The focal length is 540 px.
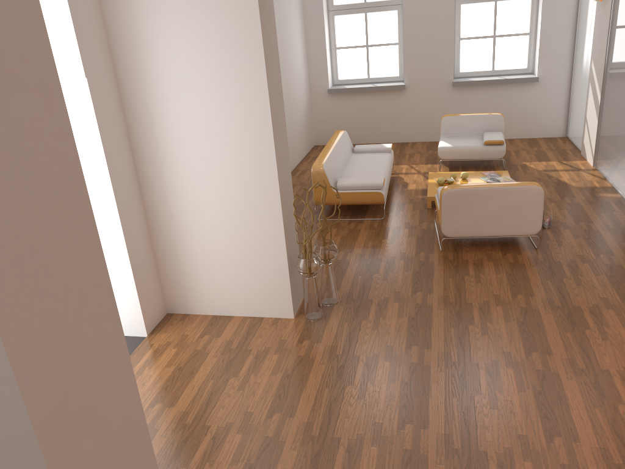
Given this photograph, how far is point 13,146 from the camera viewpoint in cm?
149

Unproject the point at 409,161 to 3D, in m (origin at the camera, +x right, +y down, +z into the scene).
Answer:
(1.51, -1.13, 8.38)

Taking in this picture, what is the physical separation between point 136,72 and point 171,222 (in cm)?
114

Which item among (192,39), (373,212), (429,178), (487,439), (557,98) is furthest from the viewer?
(557,98)

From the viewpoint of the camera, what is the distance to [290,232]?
4234mm

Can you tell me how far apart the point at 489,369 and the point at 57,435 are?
8.93ft

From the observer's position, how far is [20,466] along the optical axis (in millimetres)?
1650

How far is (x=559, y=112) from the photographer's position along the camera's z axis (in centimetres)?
884

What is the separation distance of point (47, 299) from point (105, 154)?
2355 mm

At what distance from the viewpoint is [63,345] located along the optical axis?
1.69 metres

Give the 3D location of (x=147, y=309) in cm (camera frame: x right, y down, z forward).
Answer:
(-131, 59, 430)

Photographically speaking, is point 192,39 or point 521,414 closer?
point 521,414

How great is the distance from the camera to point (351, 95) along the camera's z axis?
9.46m

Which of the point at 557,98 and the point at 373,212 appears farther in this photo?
the point at 557,98

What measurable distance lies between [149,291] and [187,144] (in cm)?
123

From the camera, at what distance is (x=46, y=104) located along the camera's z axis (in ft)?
5.29

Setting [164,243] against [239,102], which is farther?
[164,243]

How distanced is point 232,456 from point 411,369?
130cm

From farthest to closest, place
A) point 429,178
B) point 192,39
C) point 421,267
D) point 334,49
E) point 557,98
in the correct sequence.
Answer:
point 334,49
point 557,98
point 429,178
point 421,267
point 192,39

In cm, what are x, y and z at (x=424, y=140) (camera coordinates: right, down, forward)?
(196, -164, 949)

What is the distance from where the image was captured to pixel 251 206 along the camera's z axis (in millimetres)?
4051

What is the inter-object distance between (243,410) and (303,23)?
7.35 meters

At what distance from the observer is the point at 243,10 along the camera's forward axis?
3.51 m
